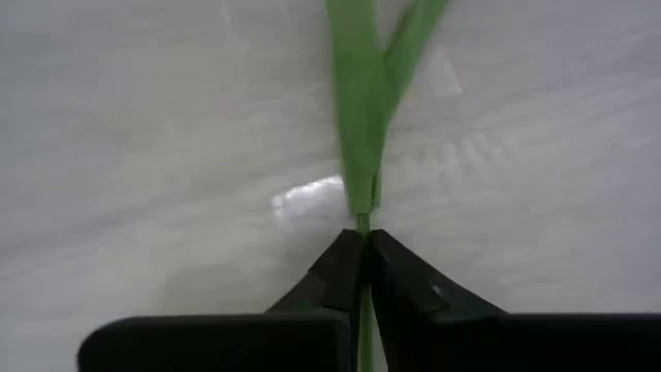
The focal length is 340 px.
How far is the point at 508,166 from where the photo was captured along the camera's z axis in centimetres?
9.7

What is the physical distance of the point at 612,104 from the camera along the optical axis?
9.9 cm

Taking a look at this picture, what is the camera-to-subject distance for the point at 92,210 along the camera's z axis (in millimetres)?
94

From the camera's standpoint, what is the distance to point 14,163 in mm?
94

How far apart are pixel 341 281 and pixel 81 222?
0.077 metres

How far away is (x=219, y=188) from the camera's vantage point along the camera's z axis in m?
0.096

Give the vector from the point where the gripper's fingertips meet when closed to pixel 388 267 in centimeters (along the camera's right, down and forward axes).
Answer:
(0.3, 0.0, -2.9)

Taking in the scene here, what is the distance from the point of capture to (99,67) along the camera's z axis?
0.097 meters

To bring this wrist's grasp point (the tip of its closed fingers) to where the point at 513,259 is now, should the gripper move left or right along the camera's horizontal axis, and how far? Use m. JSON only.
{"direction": "right", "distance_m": 0.041}

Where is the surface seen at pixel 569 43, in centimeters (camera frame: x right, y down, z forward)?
(7.2, -4.4, 10.1)

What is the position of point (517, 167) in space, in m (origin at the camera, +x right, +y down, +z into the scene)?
(0.054, -0.006, 0.097)

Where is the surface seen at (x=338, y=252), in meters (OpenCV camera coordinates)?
(0.001, 0.017, 0.088)

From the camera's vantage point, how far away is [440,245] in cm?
9.7

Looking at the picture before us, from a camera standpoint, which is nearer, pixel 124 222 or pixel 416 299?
pixel 416 299

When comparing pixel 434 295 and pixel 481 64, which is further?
pixel 481 64

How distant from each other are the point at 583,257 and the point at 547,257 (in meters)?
0.010

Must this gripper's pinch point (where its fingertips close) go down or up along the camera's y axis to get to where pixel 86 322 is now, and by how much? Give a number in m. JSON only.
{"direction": "down", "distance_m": 0.018}

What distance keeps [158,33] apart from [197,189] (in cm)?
4.8

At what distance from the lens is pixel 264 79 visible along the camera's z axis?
0.099m

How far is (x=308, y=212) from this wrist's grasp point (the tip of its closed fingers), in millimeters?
24

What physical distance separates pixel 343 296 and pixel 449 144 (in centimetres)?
5.8

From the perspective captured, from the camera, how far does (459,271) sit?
0.096 meters

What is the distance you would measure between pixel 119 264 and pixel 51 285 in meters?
0.019

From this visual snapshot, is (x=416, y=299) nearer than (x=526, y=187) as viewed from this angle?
Yes

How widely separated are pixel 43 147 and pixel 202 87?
0.048 metres
